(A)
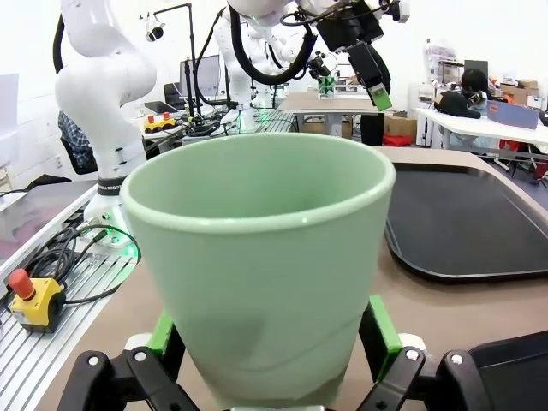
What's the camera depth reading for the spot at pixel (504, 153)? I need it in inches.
108.3 in
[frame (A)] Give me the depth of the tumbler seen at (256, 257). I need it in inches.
2.5 in
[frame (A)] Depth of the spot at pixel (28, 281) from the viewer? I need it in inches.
14.4 in
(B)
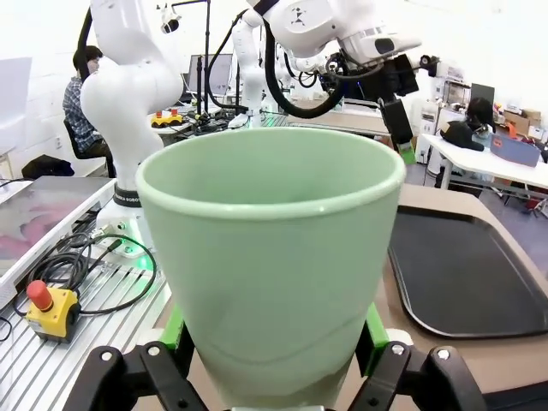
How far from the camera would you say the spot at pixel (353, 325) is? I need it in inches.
3.4 in
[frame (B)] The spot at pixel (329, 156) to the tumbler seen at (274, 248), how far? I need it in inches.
2.6 in
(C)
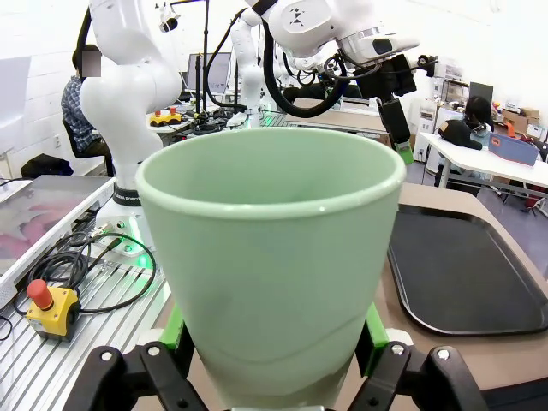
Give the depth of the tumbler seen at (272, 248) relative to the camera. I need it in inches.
2.4 in
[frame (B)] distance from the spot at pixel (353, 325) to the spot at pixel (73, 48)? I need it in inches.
138.4 in
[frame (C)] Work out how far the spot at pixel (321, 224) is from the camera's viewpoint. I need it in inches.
2.4 in
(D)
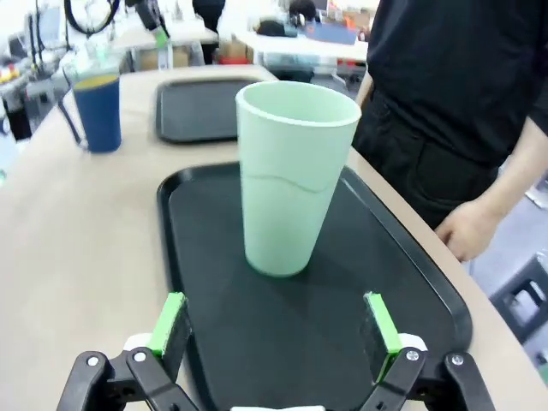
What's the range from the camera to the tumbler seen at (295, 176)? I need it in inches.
8.4 in
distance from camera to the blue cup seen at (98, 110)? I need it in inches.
15.1 in
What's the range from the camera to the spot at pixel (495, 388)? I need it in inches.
8.1 in
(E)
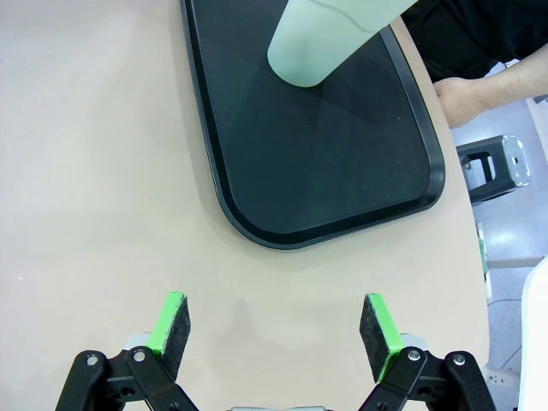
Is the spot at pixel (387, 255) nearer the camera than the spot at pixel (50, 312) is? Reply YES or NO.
NO
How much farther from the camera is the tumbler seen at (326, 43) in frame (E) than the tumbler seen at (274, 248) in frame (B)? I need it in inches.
6.4 in
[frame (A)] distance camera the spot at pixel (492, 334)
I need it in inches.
7.9 in
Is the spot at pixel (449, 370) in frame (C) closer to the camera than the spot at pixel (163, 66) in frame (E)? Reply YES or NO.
YES
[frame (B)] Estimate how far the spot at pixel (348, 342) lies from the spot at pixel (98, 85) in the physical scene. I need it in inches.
21.0 in
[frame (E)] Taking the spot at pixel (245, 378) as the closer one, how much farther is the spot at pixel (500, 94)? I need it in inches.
5.5 in
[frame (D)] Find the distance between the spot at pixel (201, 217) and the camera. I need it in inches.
13.6 in
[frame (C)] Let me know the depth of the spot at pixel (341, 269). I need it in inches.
2.7 in
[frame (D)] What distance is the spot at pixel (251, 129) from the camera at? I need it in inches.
7.8 in
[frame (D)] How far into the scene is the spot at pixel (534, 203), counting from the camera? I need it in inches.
83.1 in
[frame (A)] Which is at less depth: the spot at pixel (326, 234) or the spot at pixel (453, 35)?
The spot at pixel (326, 234)
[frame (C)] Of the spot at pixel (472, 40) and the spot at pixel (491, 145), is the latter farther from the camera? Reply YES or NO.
NO
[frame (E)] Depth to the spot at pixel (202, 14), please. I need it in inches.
10.9 in
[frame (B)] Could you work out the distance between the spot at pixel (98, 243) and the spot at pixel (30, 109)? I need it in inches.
97.2 in
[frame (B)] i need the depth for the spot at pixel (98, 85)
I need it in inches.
16.9 in
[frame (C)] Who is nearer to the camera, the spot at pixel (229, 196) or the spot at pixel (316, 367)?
The spot at pixel (316, 367)
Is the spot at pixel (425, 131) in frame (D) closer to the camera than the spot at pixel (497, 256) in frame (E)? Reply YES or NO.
YES
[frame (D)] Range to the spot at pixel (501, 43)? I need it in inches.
11.5 in
